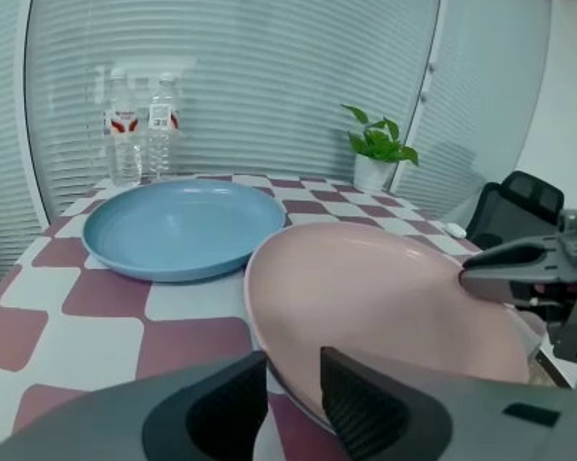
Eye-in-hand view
Which is closer: the spot at pixel [124, 319], the pink plate at [398, 305]? The spot at pixel [124, 319]
i need the depth for the spot at pixel [231, 177] Roughly 51.1cm
Which is nearer to us in this shot, the spot at pixel [224, 406] or the spot at pixel [452, 420]? The spot at pixel [452, 420]
Estimate depth: the spot at pixel [225, 67]. Roughly 42.9cm
Answer this for the image: the spot at pixel [332, 170] closer to the camera than the spot at pixel [388, 367]? No
